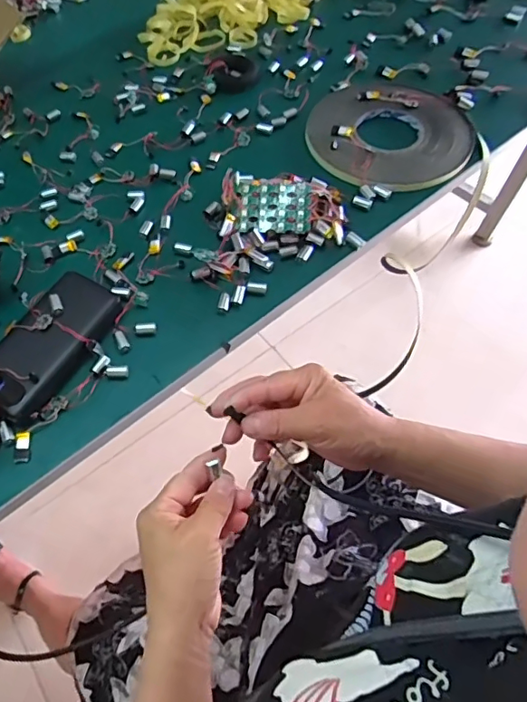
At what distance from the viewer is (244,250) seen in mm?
553

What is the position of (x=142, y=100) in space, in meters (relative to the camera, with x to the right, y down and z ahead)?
(-0.168, -0.349, 0.673)

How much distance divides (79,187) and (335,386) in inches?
15.62

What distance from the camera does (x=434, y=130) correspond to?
25.58 inches

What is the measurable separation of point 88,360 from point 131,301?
0.258ft

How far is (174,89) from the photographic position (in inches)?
27.17

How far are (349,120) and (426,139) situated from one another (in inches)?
3.82

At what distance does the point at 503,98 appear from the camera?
0.70m

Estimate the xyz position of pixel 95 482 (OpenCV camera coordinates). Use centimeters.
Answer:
(-34.2, 25.8, 104.4)

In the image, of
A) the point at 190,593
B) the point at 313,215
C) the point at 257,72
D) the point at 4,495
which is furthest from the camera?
the point at 257,72

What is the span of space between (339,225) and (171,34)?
46.4 cm

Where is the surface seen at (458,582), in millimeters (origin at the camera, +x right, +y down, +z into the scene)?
(87, 106, 286)

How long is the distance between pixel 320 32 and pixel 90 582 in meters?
1.10

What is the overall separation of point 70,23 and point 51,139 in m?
0.32

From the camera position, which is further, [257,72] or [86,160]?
[257,72]

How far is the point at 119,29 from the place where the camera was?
2.526 feet

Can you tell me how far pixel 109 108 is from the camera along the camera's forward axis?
2.185 feet

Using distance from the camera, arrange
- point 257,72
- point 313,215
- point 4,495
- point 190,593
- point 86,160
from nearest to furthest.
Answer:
point 190,593
point 4,495
point 313,215
point 86,160
point 257,72

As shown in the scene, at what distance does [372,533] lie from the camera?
1.973ft

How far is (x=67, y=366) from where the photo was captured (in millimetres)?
476

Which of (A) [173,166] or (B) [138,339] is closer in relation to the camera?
(B) [138,339]

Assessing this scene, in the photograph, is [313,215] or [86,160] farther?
[86,160]

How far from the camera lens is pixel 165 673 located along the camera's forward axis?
12.82 inches
